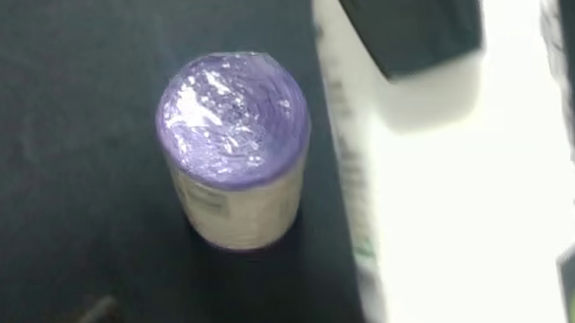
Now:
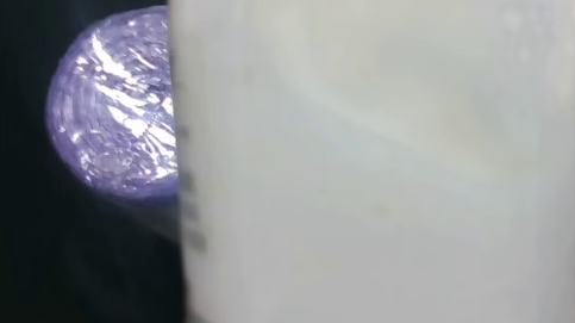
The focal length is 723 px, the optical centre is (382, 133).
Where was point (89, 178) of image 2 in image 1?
[183, 162]
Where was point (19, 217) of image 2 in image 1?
[78, 201]
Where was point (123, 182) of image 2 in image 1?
[206, 169]
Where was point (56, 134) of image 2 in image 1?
[164, 128]
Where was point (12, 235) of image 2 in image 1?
[70, 215]
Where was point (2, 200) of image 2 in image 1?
[66, 186]
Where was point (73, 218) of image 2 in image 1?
[121, 209]
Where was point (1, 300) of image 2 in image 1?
[52, 265]
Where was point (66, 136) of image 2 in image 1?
[171, 130]
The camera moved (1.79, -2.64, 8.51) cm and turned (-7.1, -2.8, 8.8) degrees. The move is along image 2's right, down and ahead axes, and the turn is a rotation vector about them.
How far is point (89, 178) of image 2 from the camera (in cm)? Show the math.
Match in image 1: (183, 162)
Lens distortion: small
Without the rotation = (183, 162) rotated by (7.1, 2.8, -8.8) degrees = (220, 100)
Disparity in x = 220 − 89 = 131 px
Pixels from centre = 220 − 382 = -162 px
Depth = (focal length × move right − pixels from centre × move ahead) ÷ disparity = (723 × 1.79 − (-162) × 8.51) ÷ 131 = (1294.17 − (-1378.62)) ÷ 131 = 2672.79 ÷ 131 = 20.4 cm
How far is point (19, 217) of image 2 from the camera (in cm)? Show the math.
Match in image 1: (78, 201)
Lens distortion: small
Without the rotation = (78, 201) rotated by (7.1, 2.8, -8.8) degrees = (128, 153)
Disparity in x = 128 − 19 = 109 px
Pixels from centre = 128 − 382 = -254 px
Depth = (focal length × move right − pixels from centre × move ahead) ÷ disparity = (723 × 1.79 − (-254) × 8.51) ÷ 109 = (1294.17 − (-2161.54)) ÷ 109 = 3455.71 ÷ 109 = 31.7 cm
